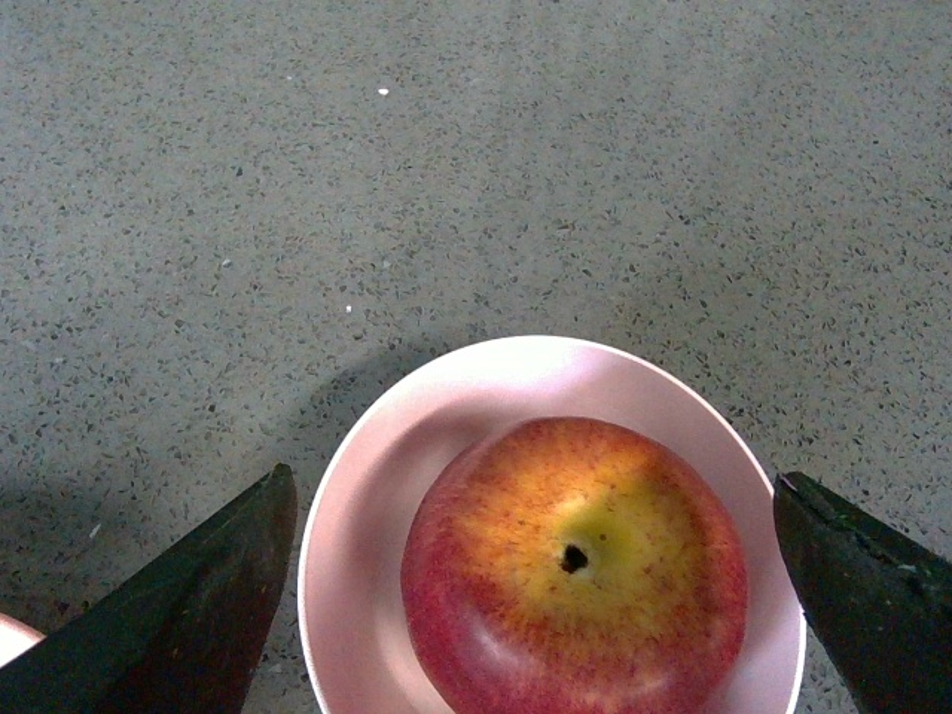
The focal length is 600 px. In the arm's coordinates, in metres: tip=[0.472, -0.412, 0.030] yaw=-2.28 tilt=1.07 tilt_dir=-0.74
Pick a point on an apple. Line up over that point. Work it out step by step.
Apple: pixel (573, 573)
Spot straight below the gripper: (514, 515)
Offset right in the image ≈ 0.011 m
Offset up in the image ≈ -0.011 m
Image right, in the arm's axes = (cos(yaw), sin(yaw)) = (cos(-2.28), sin(-2.28)) = (-0.651, -0.759)
Image up, in the arm's axes = (-sin(yaw), cos(yaw)) = (0.759, -0.651)
Move = offset right * image right + offset up * image up = 0.011 * (-0.651, -0.759) + (-0.011) * (0.759, -0.651) = (-0.016, -0.001) m
Goal = tip + move = (0.472, -0.412) + (-0.016, -0.001) = (0.456, -0.413) m
Distance to move = sqrt((-0.016)^2 + (-0.001)^2) = 0.016 m
Already lined up (within 0.02 m)? 0.016 < 0.02, so yes
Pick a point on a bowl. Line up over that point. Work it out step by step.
Bowl: pixel (491, 386)
Spot straight below the gripper: (514, 515)
Offset right in the image ≈ -0.001 m
Offset up in the image ≈ 0.045 m
Image right, in the arm's axes = (cos(yaw), sin(yaw)) = (cos(-2.28), sin(-2.28)) = (-0.651, -0.759)
Image up, in the arm's axes = (-sin(yaw), cos(yaw)) = (0.759, -0.651)
Move = offset right * image right + offset up * image up = -0.001 * (-0.651, -0.759) + 0.045 * (0.759, -0.651) = (0.035, -0.029) m
Goal = tip + move = (0.472, -0.412) + (0.035, -0.029) = (0.507, -0.441) m
Distance to move = sqrt(0.035^2 + (-0.029)^2) = 0.045 m
Already lined up (within 0.02 m)? 0.045 >= 0.02, so no
